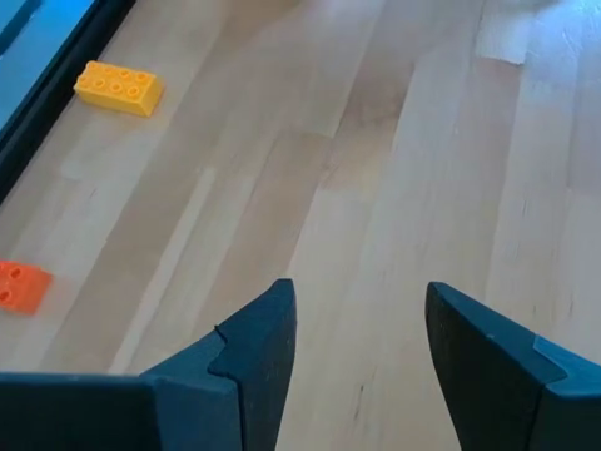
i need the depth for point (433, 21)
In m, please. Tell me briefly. The range from the camera to point (433, 21) is 0.389 metres.
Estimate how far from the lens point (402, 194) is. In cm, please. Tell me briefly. In camera coordinates, point (402, 194) has a depth of 31.6 centimetres.
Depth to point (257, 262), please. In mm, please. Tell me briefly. In camera coordinates, point (257, 262) has a depth of 304 millimetres.
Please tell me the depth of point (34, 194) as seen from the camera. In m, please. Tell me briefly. From the lens, point (34, 194) is about 0.342 metres away.
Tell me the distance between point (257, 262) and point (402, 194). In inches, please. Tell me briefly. The straight-line distance between point (257, 262) and point (402, 194) is 4.9 inches.
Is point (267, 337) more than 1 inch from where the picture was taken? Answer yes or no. Yes
